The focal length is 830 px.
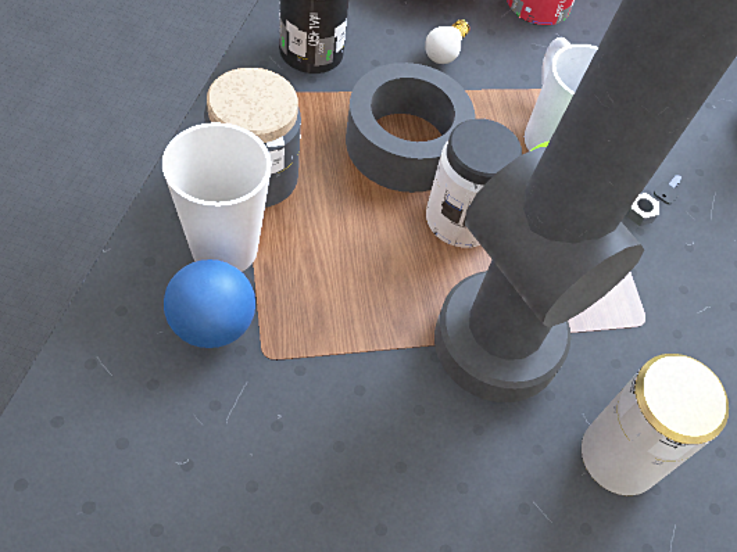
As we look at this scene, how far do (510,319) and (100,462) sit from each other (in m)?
0.307

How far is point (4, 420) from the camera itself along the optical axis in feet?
1.997

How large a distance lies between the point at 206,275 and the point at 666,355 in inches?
13.04

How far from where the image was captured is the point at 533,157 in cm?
52.6

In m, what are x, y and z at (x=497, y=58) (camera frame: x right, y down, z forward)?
(0.135, -0.226, 0.858)

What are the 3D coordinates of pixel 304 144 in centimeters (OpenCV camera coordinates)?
(-5.7, -12.0, 76.8)

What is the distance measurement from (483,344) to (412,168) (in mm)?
180

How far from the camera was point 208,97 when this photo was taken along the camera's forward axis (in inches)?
25.76

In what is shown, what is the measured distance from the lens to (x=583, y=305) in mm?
551

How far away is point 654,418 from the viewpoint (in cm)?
52.5

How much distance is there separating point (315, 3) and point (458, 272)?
267mm

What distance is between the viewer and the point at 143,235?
702mm

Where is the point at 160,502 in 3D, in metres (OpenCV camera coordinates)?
(-0.145, 0.159, 0.588)

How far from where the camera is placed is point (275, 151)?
2.174 ft

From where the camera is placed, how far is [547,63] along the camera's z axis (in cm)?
79.7

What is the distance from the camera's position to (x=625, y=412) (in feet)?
1.813
